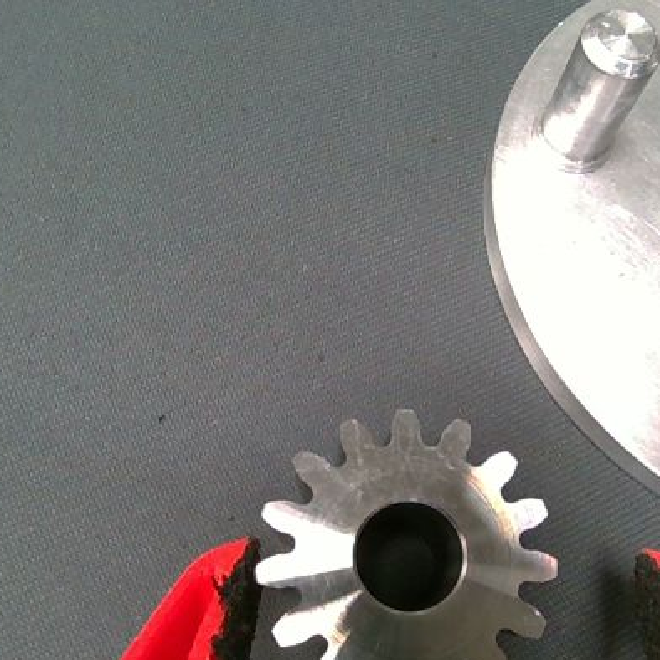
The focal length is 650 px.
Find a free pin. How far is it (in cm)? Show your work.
Location: (598, 84)
Endpoints: (565, 69), (630, 108)
Span in pixels = sqrt((630 - 565)^2 + (108 - 69)^2) = 76 px
Actual span: about 1.4 cm
Depth = focal length * actual span / span in pixels = 650 * 1.4 / 76 = 12.0 cm
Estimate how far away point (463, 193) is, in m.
0.14
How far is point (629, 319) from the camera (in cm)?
12.3
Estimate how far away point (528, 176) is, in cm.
13.0
